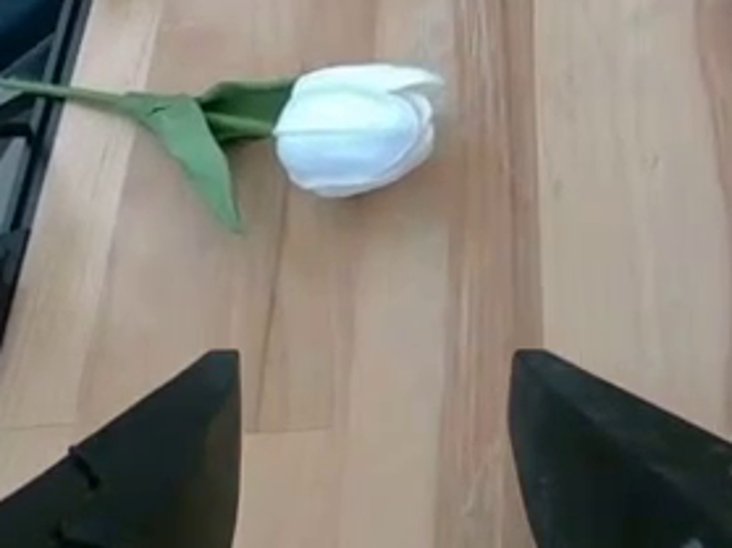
Note to self: check how much farther pixel [289, 74] is from the camera than pixel [431, 213]. Answer in cm.
5 centimetres
Does pixel [177, 329] lie beyond 20 centimetres of the camera? Return a boolean.
True
Next: pixel [274, 336] or pixel [696, 121], which is closer to the camera?
Pixel [696, 121]
In this picture, how far from the camera is pixel [289, 420]? Answer in cm.
21 centimetres
What's the camera depth reading for pixel [82, 329]? Answer in cm.
26 centimetres
Can you estimate how far pixel [431, 213] is from pixel [274, 336]? Answer in cm.
5 centimetres
How far apart are pixel [177, 329] and pixel [289, 420] in real space, point to point? Answer in cm.
5 centimetres
Distance, pixel [696, 121] to pixel [289, 74]? Answer in cm.
12 centimetres
